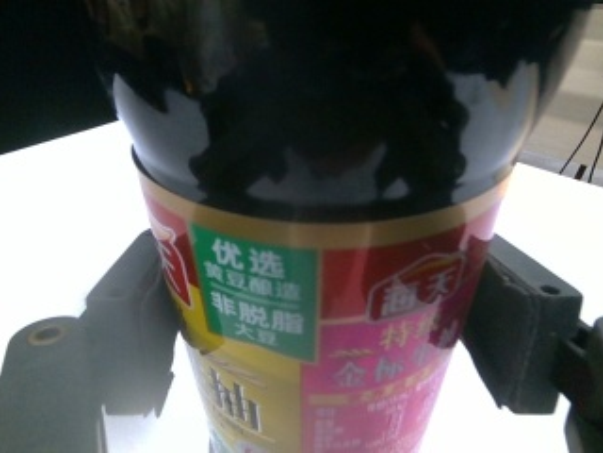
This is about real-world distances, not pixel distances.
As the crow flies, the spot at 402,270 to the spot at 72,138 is 45.3 centimeters.
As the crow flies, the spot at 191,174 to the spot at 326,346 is 2.5 centimeters.
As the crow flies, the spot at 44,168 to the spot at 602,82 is 134.9 centimeters.
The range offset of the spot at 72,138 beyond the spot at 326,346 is 36.2 centimeters.
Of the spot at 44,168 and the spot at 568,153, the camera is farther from the spot at 568,153.
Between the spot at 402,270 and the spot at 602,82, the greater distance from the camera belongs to the spot at 602,82.
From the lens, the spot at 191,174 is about 3.9 centimeters away.
